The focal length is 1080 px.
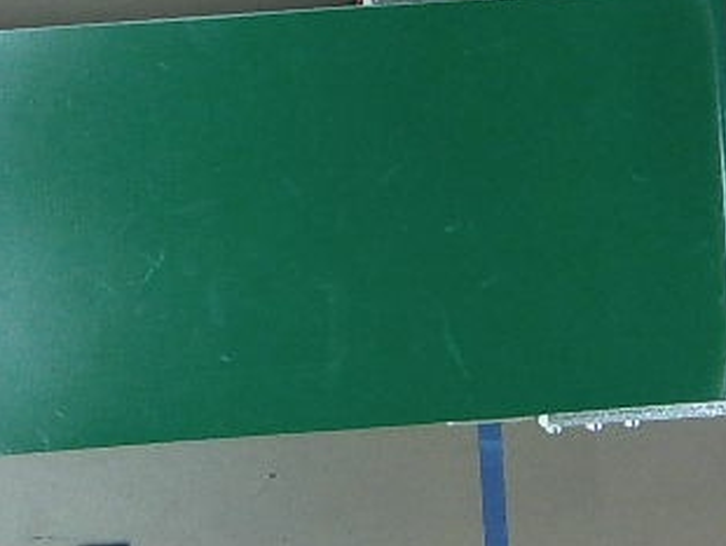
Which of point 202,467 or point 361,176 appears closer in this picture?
point 361,176

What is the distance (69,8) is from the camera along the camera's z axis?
0.441 meters

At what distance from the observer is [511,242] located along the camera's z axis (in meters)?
0.391

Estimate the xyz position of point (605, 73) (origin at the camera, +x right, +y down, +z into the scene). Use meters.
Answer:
(0.087, -0.071, 0.383)

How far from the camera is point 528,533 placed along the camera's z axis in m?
0.473

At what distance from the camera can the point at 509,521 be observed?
472mm

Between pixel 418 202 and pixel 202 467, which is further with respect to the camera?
pixel 202 467

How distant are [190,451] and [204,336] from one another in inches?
3.56

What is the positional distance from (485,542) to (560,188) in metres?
0.168

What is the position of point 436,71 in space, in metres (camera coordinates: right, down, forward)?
(0.026, -0.072, 0.382)

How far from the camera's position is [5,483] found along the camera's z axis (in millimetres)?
468

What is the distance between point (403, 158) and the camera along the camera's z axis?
1.269ft

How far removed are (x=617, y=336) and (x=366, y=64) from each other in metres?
0.134

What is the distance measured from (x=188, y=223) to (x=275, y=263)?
0.112 feet

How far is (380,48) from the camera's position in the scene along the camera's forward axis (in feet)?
1.249

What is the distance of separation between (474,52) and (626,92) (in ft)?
0.187

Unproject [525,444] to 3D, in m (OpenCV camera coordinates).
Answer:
(0.069, 0.072, 0.467)

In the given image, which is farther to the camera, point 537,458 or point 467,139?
point 537,458

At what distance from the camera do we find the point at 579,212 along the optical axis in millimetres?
390

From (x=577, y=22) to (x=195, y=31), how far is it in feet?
0.448

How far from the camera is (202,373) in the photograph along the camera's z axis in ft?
1.299
